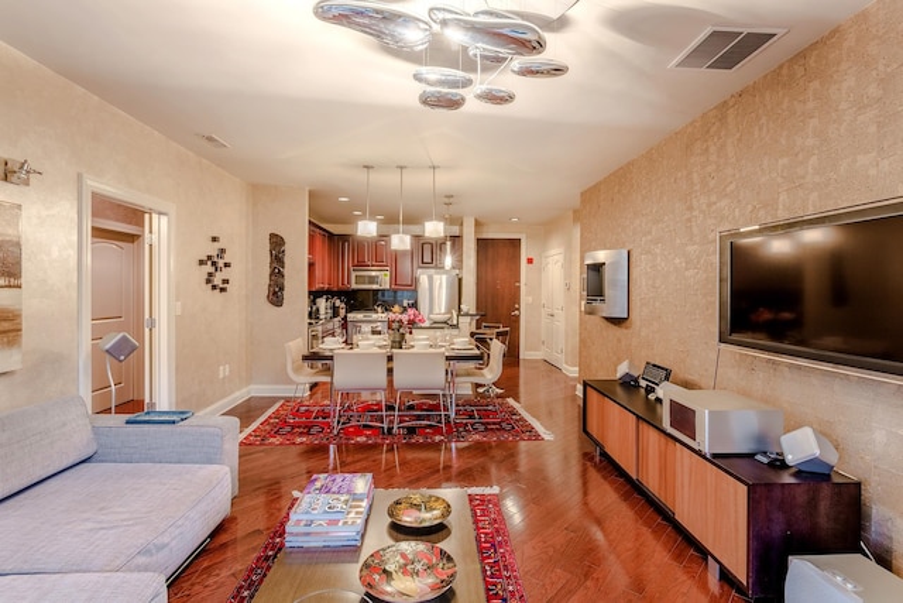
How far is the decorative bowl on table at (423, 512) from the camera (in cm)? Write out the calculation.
Edge pixels: (387, 510), (451, 510)
True size ~ 26.9 cm
Apparent size = 451 - 387 = 64 px
Focal length ~ 480 px
Depth = focal length * true size / apparent size = 480 * 26.9 / 64 = 201.8 cm
